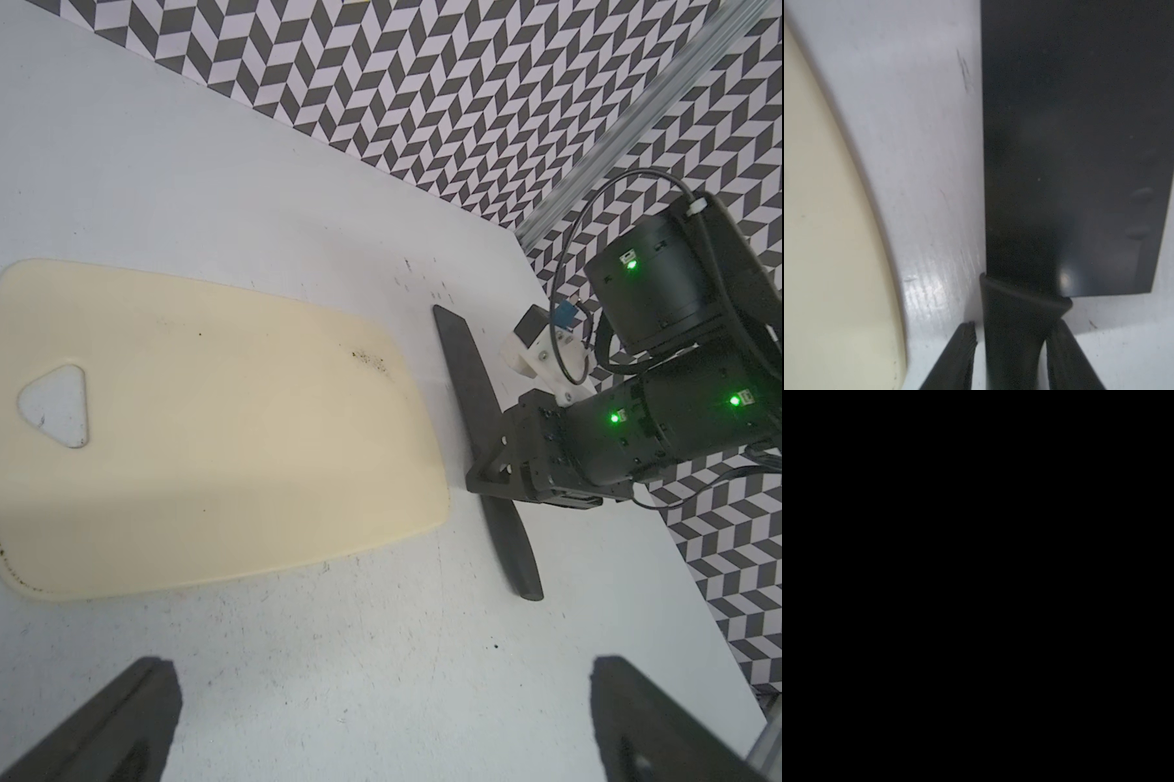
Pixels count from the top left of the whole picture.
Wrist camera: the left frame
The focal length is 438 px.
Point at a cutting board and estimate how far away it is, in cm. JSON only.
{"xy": [203, 433], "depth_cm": 27.3}
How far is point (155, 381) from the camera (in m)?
0.272
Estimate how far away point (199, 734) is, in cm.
20.2
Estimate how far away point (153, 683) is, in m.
0.087
